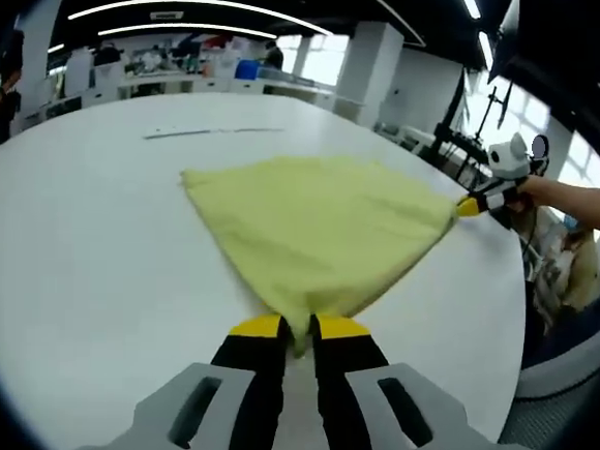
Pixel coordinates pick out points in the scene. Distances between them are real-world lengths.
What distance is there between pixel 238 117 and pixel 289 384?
0.524m

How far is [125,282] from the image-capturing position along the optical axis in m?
0.109

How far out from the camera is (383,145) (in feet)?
1.955

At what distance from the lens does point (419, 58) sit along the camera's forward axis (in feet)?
10.787

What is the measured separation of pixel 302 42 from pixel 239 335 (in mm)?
6593

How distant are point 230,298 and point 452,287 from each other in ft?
0.679

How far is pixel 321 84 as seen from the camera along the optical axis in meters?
4.258

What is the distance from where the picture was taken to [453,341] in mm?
128

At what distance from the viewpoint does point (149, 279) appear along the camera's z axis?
0.387 feet

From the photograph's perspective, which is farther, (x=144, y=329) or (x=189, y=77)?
(x=189, y=77)

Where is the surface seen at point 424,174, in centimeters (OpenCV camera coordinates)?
(31.2, -12.6, 47.7)

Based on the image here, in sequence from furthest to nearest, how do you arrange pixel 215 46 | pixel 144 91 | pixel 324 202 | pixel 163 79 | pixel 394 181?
pixel 215 46, pixel 144 91, pixel 163 79, pixel 394 181, pixel 324 202

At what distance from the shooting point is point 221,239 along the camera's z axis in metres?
0.161

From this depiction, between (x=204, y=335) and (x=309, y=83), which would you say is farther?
(x=309, y=83)

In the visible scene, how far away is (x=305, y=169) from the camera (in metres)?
0.285

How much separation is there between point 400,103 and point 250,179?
5139 mm

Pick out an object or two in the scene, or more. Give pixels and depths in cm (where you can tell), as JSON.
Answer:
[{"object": "white table", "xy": [82, 237]}, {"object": "yellow garment", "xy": [320, 232], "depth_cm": 18.8}]

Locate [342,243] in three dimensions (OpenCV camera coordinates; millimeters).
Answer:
(36, 15, 181)
